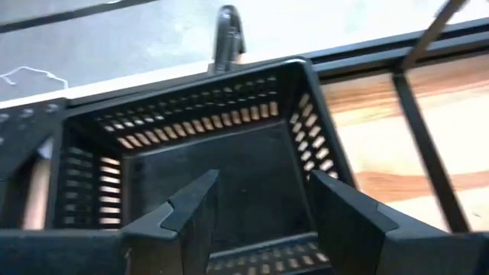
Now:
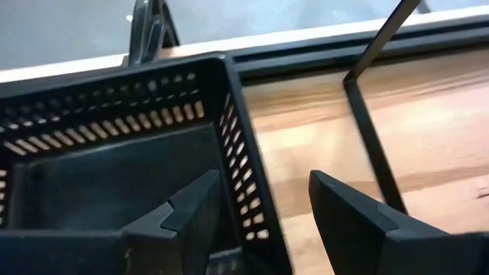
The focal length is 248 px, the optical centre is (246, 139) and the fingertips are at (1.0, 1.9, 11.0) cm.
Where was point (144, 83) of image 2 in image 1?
[230, 87]
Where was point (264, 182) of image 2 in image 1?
[347, 171]
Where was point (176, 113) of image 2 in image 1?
[252, 112]
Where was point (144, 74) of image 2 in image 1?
[232, 79]
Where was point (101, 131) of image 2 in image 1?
[190, 129]
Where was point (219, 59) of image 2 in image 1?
[298, 63]
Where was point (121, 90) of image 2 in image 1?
[210, 94]
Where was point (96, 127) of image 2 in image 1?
[187, 125]
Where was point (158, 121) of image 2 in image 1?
[237, 119]
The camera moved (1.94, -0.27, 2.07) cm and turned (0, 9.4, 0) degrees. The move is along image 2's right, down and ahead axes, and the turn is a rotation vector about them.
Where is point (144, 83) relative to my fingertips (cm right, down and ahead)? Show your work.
Match in image 1: (230, 87)
Lens distortion: small
With the camera's turn undone = (230, 87) rotated by (0, -9.4, 0) degrees = (188, 86)
Disparity in x = 188 − 144 = 44 px
Pixels from centre = 188 − 246 = -58 px
Depth = (focal length × move right − pixels from centre × move ahead) ÷ disparity = (248 × 1.94 − (-58) × 2.07) ÷ 44 = (481.12 − (-120.06)) ÷ 44 = 601.18 ÷ 44 = 13.7 cm
Right of the camera = (x − centre x) × depth ÷ focal length = (144 − 246) × 13.7 ÷ 248 = -5.6 cm
Down from the camera = (y − centre y) × depth ÷ focal length = (83 − 139) × 13.7 ÷ 248 = -3.1 cm
Offset = (right, down, depth) − fingertips = (-5.6, -3.1, 13.7) − (1.0, 1.9, 11.0) = (-6.6, -5.0, 2.7) cm
Is that point where the fingertips would close? no
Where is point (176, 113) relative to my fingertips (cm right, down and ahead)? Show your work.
Match in image 1: (252, 112)
Lens distortion: small
With the camera's turn undone = (252, 112) rotated by (0, -9.4, 0) degrees = (211, 112)
Disparity in x = 211 − 176 = 35 px
Pixels from centre = 211 − 246 = -35 px
Depth = (focal length × move right − pixels from centre × move ahead) ÷ disparity = (248 × 1.94 − (-35) × 2.07) ÷ 35 = (481.12 − (-72.45)) ÷ 35 = 553.57 ÷ 35 = 15.8 cm
Right of the camera = (x − centre x) × depth ÷ focal length = (176 − 246) × 15.8 ÷ 248 = -4.5 cm
Down from the camera = (y − centre y) × depth ÷ focal length = (113 − 139) × 15.8 ÷ 248 = -1.7 cm
Offset = (right, down, depth) − fingertips = (-4.5, -1.7, 15.8) − (1.0, 1.9, 11.0) = (-5.5, -3.6, 4.8) cm
Is that point where the fingertips would close? no
